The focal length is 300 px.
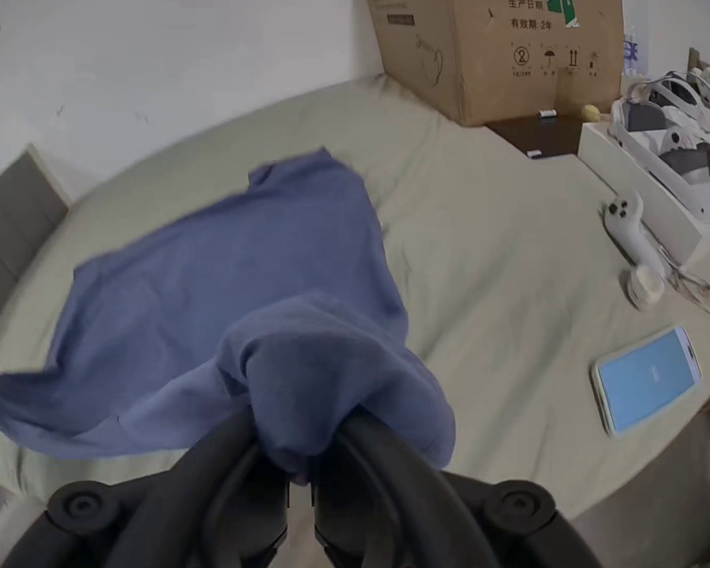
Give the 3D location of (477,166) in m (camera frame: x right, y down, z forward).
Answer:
(0.207, -0.185, 0.446)

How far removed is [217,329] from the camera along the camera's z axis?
1.069 feet

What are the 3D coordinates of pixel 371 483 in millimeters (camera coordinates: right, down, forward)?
(6, 47, 61)

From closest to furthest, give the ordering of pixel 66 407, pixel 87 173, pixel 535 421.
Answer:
pixel 535 421
pixel 66 407
pixel 87 173

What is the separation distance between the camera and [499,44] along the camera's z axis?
1.355ft

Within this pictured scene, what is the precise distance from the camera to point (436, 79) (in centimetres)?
57.1

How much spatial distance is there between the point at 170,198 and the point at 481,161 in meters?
0.669

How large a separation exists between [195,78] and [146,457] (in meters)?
1.134

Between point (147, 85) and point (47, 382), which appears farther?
point (147, 85)

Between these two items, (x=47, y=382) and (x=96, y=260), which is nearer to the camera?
(x=47, y=382)

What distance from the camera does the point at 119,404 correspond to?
275mm

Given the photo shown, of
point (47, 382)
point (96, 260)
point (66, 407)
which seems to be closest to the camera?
point (66, 407)

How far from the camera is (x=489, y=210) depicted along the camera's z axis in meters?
0.379

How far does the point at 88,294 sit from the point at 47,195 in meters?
0.971

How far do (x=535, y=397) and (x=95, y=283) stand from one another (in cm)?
70.6

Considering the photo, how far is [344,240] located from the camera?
37.4cm

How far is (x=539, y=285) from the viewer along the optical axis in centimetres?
29.7

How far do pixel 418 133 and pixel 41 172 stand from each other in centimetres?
151.9

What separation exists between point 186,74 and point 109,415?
108.6 cm

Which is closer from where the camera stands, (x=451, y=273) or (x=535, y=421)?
(x=535, y=421)

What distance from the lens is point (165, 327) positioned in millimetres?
342

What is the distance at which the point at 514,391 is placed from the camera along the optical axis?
0.239 m

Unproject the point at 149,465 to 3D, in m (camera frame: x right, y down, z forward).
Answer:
(-0.210, 0.205, 0.234)
